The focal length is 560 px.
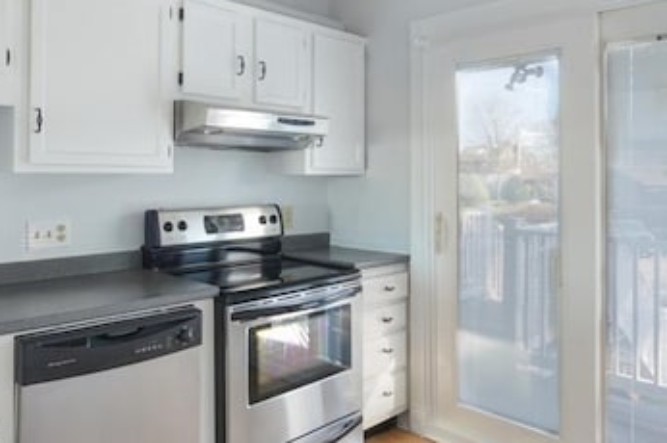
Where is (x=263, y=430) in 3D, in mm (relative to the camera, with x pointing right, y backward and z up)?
(-299, -2392, -853)

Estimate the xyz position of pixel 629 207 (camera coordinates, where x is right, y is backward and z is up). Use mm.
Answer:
(1229, -2455, 71)

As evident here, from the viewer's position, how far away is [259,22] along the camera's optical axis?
2751 millimetres

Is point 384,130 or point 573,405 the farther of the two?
point 384,130

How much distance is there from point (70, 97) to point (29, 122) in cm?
18

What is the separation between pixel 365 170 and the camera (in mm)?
3388

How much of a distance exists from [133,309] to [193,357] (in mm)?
324

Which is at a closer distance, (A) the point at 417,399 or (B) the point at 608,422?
(B) the point at 608,422

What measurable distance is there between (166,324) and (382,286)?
1308 mm

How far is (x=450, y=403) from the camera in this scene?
310 centimetres

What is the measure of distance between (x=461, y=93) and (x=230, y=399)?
1860mm

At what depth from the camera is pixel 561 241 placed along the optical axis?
2.62 metres

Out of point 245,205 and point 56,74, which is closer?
point 56,74

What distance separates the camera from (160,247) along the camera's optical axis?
2642 millimetres

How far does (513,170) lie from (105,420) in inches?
81.2

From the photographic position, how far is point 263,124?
258cm

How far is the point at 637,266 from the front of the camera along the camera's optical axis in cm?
245

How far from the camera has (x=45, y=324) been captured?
1.77 m

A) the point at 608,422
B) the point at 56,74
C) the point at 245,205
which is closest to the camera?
the point at 56,74

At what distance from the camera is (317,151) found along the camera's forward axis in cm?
309

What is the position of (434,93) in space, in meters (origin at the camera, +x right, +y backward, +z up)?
(0.53, -3.02, 0.69)

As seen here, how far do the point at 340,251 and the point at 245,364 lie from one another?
3.89 feet

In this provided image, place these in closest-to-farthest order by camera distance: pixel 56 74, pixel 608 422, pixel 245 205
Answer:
1. pixel 56 74
2. pixel 608 422
3. pixel 245 205
